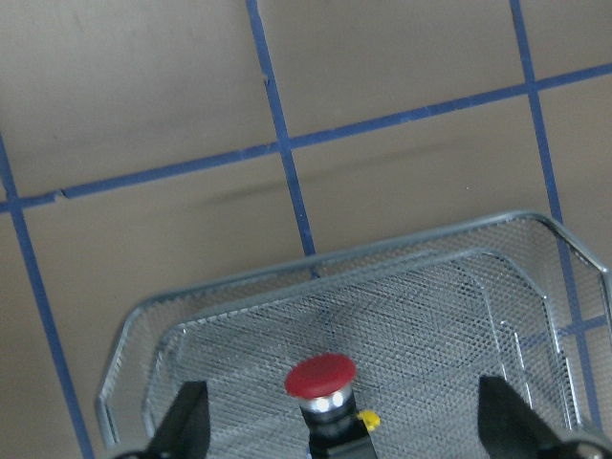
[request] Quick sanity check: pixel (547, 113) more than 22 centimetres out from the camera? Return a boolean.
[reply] True
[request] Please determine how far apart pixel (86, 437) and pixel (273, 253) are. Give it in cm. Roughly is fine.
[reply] About 23 centimetres apart.
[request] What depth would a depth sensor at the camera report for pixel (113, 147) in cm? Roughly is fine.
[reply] Around 39 centimetres.
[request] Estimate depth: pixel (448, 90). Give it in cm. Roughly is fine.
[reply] About 41 centimetres from the camera.
